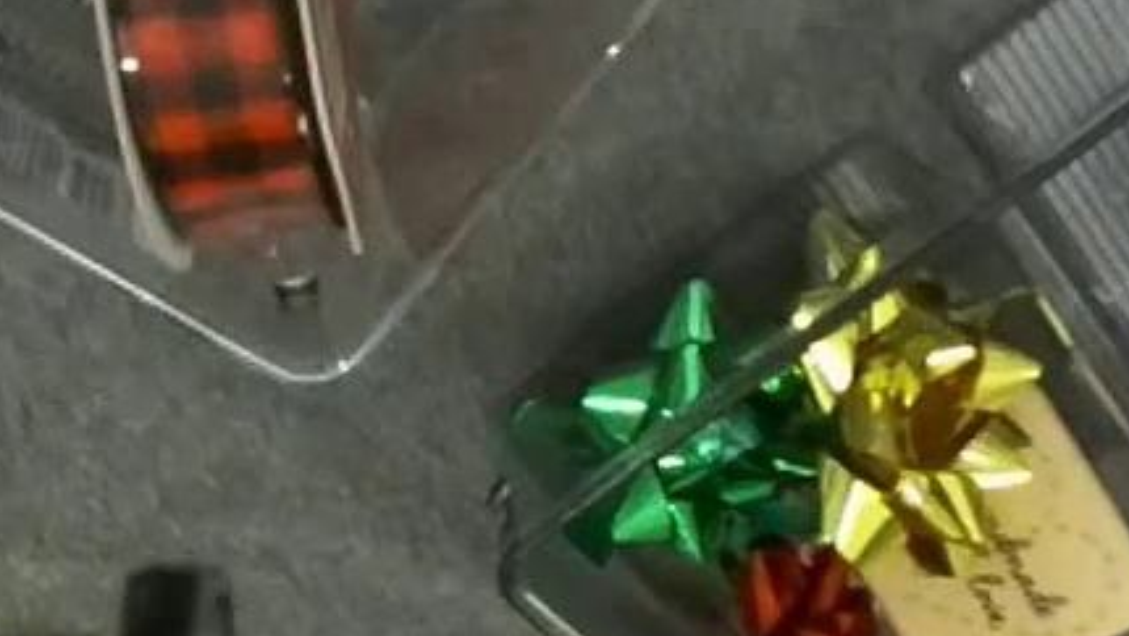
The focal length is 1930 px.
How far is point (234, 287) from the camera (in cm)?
37.6
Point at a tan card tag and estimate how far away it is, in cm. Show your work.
Position in the image: (1062, 590)
Opposite edges: (888, 621), (1106, 494)
Size in the image = √((1106 - 888)² + (621 - 494)²) = 252 px
Actual size ≈ 5.0 cm
Distance = focal length × actual size / size in the image = 1930 × 5.0 / 252 = 38.3 cm
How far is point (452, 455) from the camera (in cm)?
40.8
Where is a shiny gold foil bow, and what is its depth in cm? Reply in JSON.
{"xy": [909, 371], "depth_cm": 35.9}
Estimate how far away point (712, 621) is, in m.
0.411
